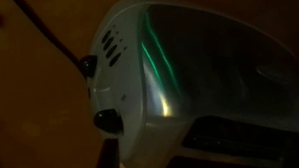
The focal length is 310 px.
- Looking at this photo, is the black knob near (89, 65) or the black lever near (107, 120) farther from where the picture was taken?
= black knob
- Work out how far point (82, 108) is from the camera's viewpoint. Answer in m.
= 0.432
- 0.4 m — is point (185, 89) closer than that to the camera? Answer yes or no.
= Yes
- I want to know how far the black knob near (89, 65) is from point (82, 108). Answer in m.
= 0.125
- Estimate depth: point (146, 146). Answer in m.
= 0.253
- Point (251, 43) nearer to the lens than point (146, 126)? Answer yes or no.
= No
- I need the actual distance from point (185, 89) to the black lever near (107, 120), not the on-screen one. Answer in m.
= 0.071
